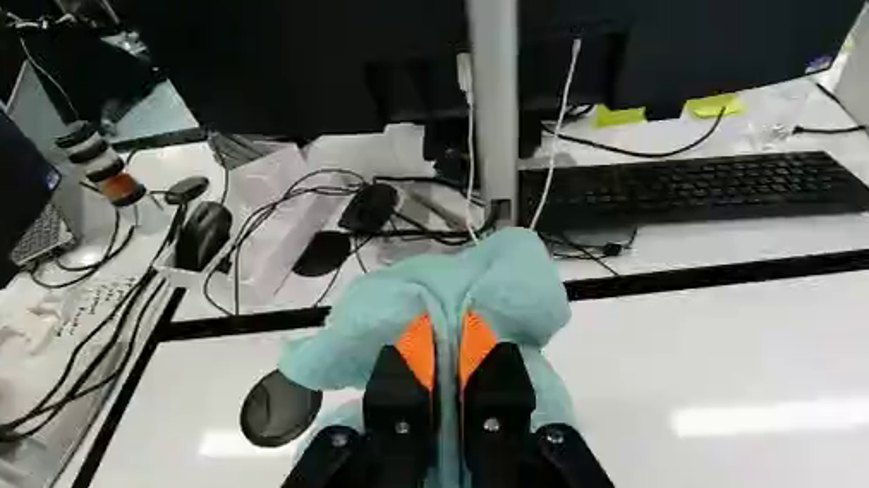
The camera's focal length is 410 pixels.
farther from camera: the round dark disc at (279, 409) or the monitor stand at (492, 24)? round dark disc
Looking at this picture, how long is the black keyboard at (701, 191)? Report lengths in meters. 0.389
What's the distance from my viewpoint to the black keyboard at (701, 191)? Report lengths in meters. 0.522
